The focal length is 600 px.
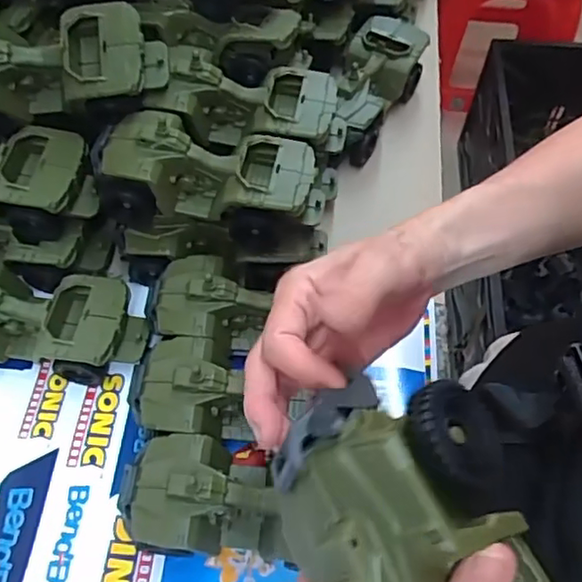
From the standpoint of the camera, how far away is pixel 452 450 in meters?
0.238

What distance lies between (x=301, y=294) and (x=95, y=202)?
0.976ft

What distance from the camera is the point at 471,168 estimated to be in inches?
54.20

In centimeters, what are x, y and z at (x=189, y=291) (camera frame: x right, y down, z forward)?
(-8.6, 0.0, 50.4)

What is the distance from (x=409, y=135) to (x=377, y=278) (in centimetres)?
51.1

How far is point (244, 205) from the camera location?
47.4cm

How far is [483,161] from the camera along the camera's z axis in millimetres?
1386

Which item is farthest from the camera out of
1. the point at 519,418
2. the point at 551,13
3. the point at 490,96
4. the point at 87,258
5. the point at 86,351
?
the point at 551,13

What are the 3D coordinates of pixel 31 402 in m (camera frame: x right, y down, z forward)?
(-0.231, 0.099, 0.529)

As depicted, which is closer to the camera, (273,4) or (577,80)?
(273,4)

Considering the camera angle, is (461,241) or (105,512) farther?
(105,512)

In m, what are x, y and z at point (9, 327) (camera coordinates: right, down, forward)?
(-0.248, 0.032, 0.520)

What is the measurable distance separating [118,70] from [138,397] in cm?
26.8

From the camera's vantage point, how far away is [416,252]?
0.984 ft

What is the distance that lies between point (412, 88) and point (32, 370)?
513 millimetres

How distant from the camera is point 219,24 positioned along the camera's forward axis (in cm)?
57.1

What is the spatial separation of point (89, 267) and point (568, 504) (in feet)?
1.467

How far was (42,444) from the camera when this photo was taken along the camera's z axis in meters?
0.512

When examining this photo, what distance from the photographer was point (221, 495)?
1.386ft

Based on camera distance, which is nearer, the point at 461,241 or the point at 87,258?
the point at 461,241

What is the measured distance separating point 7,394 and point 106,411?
93 mm

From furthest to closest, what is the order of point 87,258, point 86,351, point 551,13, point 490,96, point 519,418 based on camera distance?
point 551,13, point 490,96, point 87,258, point 86,351, point 519,418

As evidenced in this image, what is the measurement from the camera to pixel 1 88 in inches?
18.88
